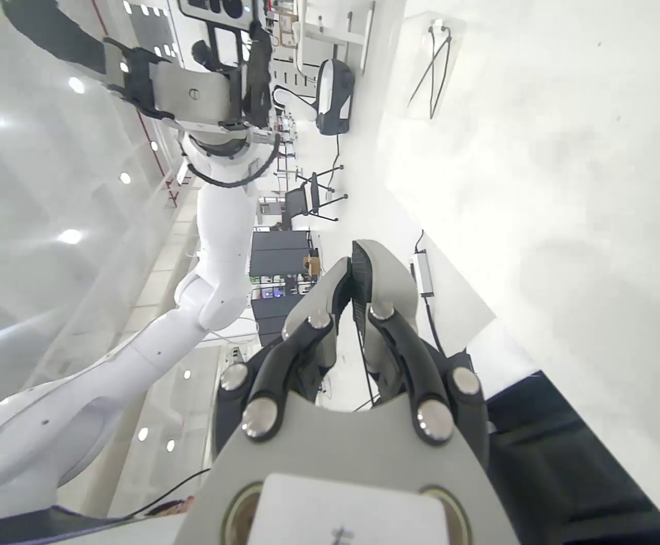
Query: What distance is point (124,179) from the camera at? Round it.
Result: 481cm.
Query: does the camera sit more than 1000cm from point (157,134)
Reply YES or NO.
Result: NO.
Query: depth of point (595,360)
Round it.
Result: 15cm.
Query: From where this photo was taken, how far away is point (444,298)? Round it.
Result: 125cm.
